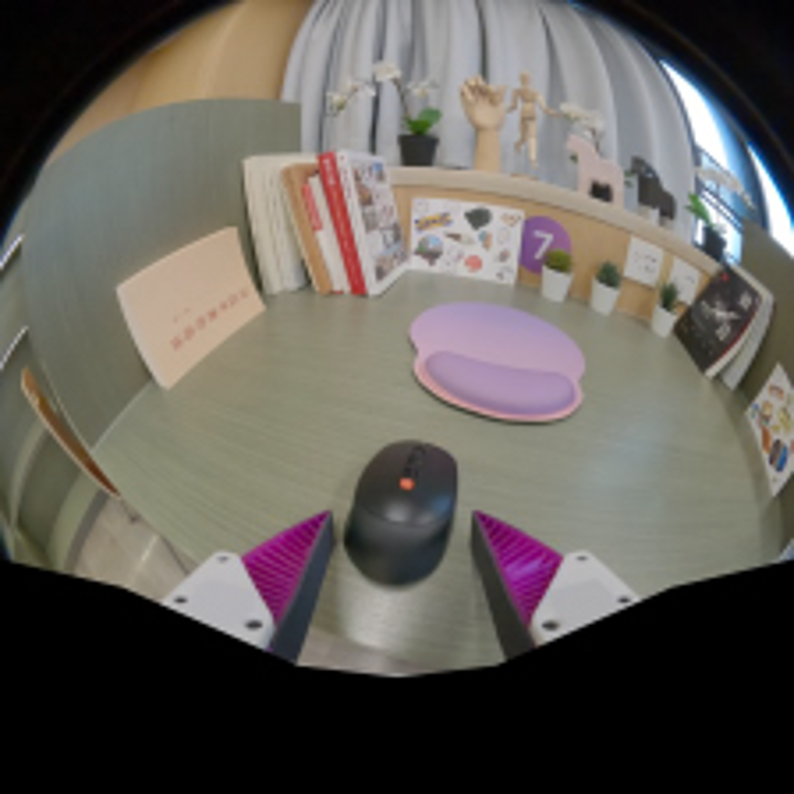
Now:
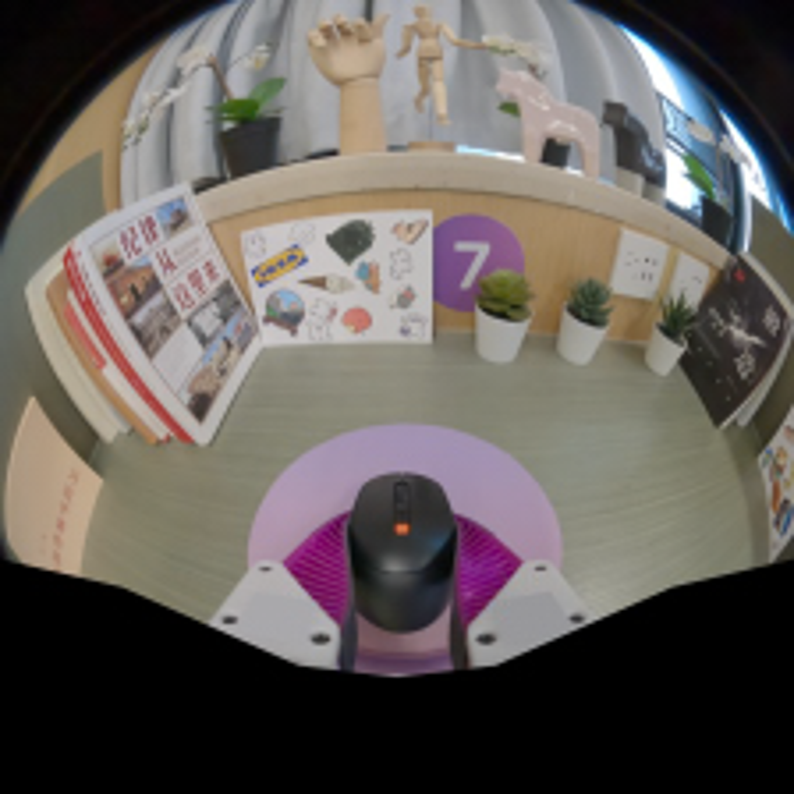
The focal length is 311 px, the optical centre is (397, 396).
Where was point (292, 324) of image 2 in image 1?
[433, 258]
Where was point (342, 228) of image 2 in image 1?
[474, 210]
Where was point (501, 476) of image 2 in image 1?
[551, 332]
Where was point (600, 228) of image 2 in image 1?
[617, 235]
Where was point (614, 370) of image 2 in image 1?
[626, 323]
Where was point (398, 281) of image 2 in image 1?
[501, 245]
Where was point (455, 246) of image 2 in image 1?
[534, 232]
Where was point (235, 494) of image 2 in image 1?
[398, 315]
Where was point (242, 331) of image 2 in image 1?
[400, 253]
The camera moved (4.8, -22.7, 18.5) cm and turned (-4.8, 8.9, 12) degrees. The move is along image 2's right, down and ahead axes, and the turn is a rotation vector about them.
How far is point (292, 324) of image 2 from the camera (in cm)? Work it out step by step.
In image 1: (433, 258)
Lens distortion: too large to triangulate
Depth by eye ≈ 35.3 cm
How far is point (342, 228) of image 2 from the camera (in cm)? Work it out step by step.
In image 1: (474, 210)
Lens distortion: too large to triangulate
Depth by eye ≈ 28.4 cm
